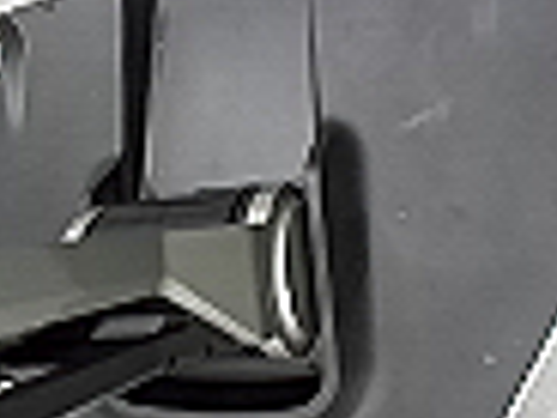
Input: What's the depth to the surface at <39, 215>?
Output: About 546 millimetres
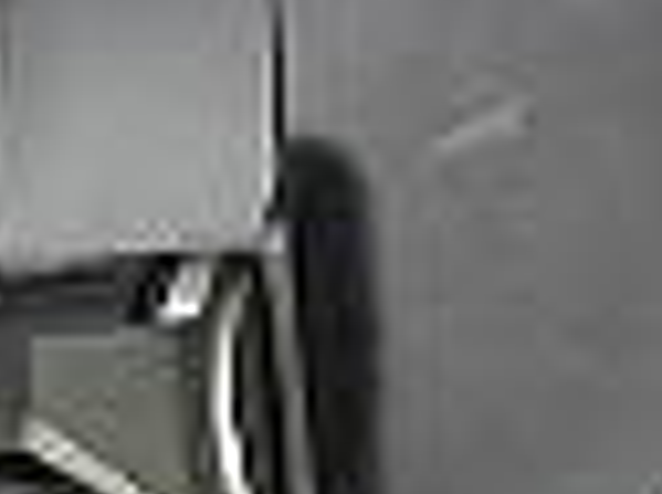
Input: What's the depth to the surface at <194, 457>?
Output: About 325 millimetres
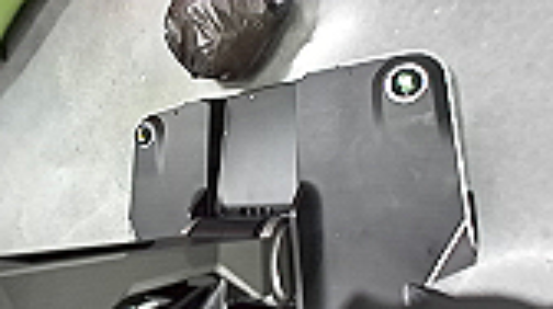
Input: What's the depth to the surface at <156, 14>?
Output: About 1059 millimetres
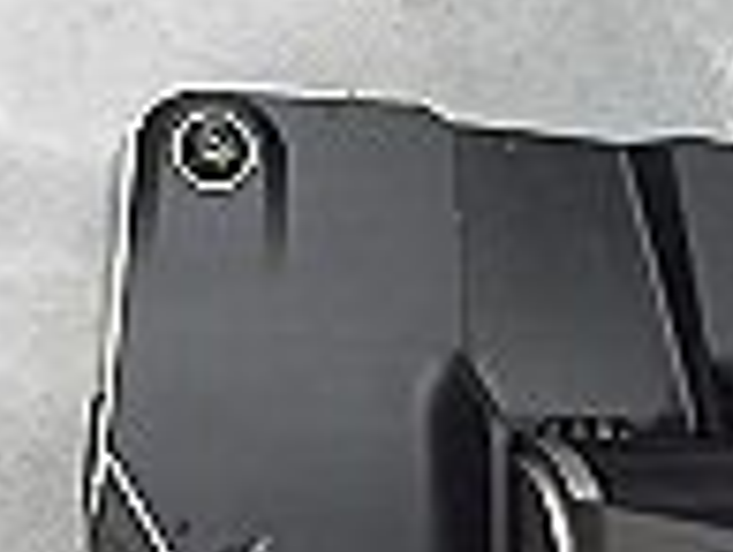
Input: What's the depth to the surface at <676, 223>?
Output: About 553 millimetres
